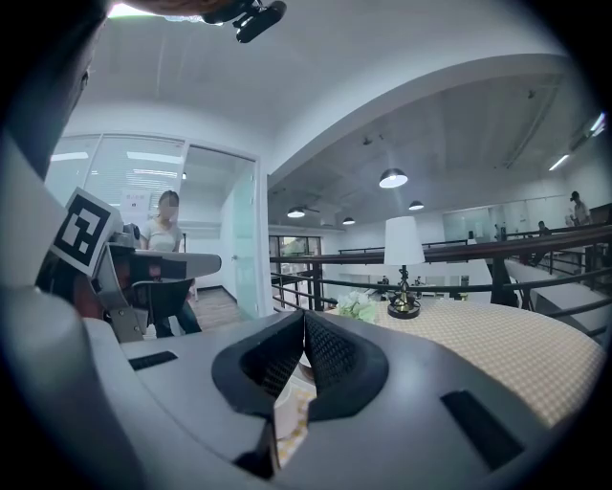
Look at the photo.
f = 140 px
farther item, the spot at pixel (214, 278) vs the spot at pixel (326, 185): The spot at pixel (326, 185)
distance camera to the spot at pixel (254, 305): 1.68 meters
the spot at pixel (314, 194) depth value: 4.76 meters
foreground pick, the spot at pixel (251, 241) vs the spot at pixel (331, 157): The spot at pixel (251, 241)
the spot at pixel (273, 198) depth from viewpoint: 4.22 meters
